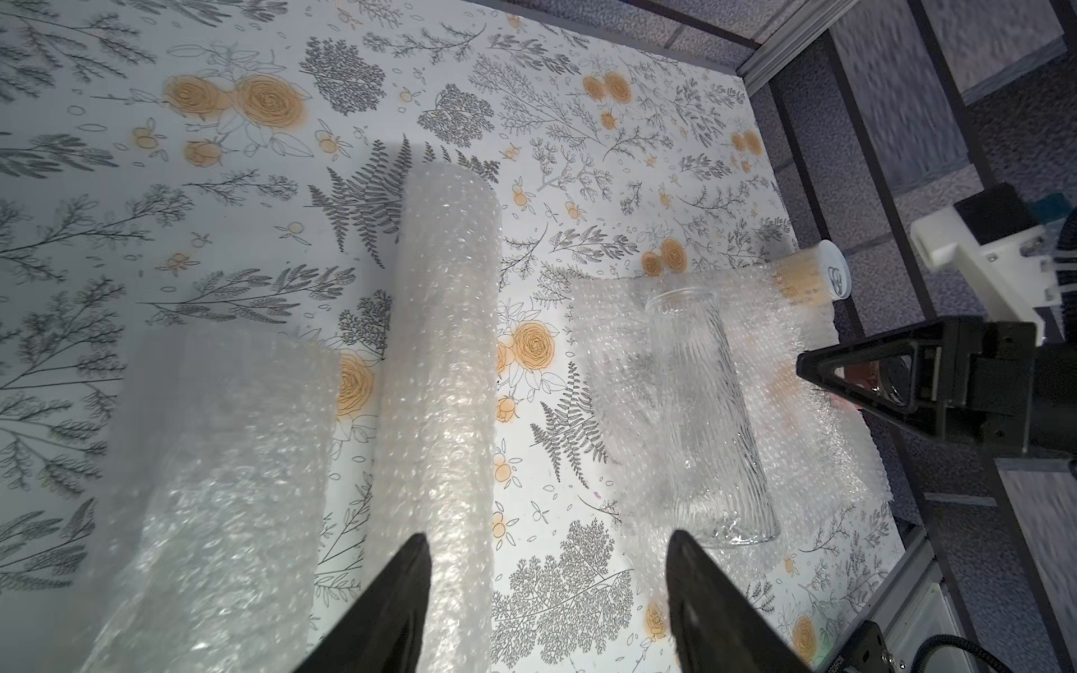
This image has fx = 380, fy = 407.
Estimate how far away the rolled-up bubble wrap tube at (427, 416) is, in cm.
22.1
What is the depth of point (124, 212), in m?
0.216
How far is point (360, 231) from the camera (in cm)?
27.6
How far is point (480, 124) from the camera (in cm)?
34.8
